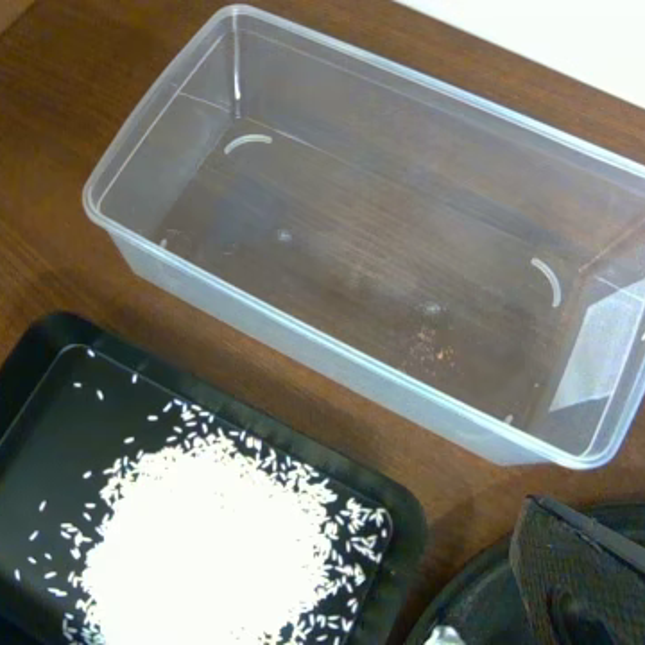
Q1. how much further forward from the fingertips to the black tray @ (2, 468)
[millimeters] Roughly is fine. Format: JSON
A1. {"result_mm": 228}

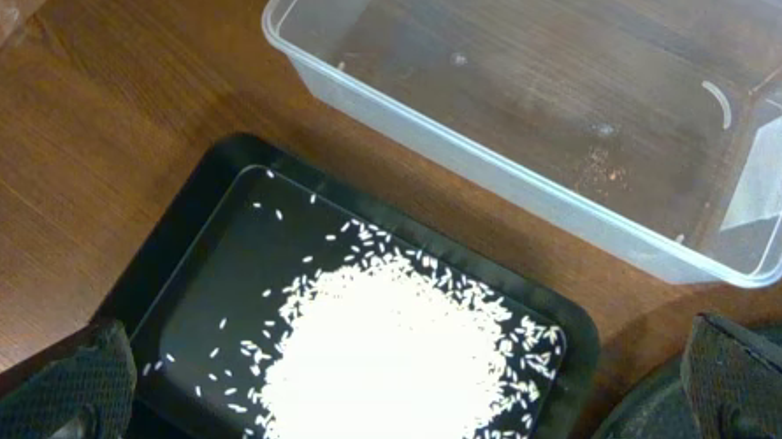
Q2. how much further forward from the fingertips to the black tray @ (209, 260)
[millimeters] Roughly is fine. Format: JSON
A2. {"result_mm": 241}

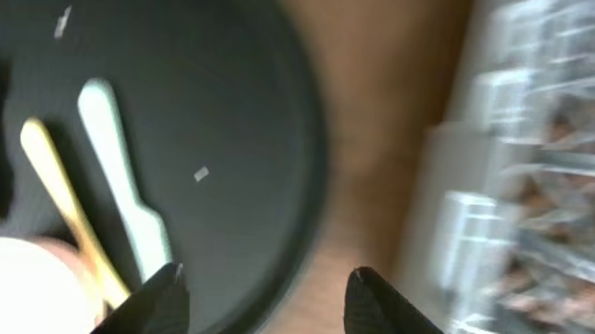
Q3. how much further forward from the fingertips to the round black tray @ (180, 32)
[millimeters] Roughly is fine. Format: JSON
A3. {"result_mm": 251}

